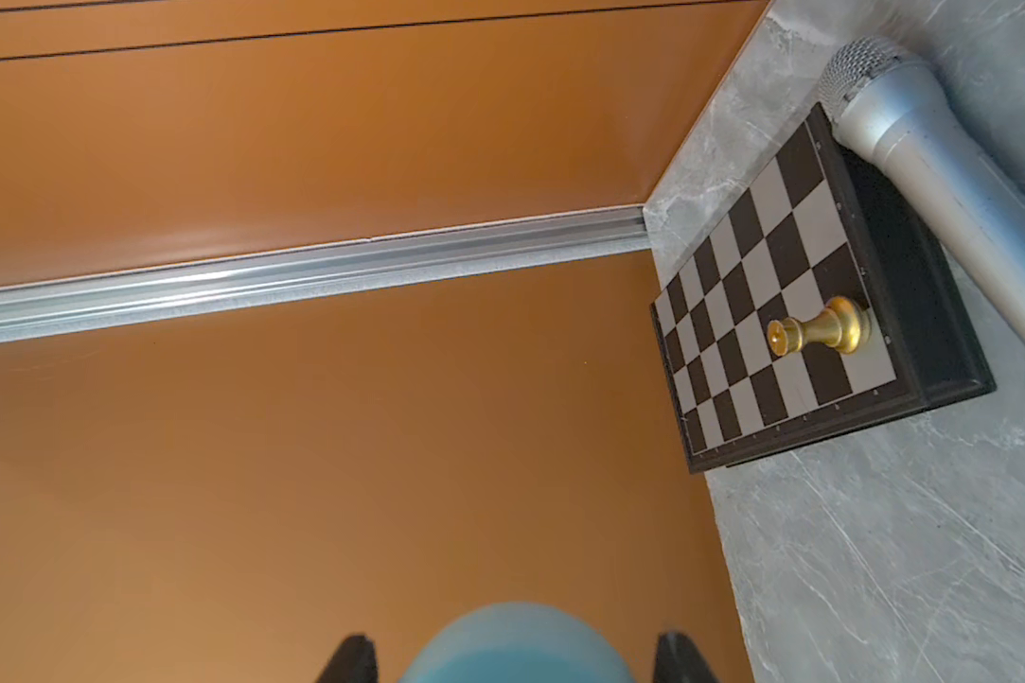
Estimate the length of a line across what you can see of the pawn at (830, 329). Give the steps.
Real size ≈ 5.2 cm
Edge pixels: (773, 352), (867, 315)
Size in pixels = √((867 - 773)² + (352 - 315)²) = 101 px
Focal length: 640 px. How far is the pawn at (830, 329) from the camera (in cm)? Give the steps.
Distance from the camera = focal length · real size / size in pixels = 640 · 5.2 / 101 = 33.0 cm
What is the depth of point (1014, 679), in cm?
31.5
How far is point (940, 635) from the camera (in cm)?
36.0
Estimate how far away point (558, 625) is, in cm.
9.0
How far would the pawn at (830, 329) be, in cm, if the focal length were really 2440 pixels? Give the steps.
Distance from the camera = focal length · real size / size in pixels = 2440 · 5.2 / 101 = 125.6 cm
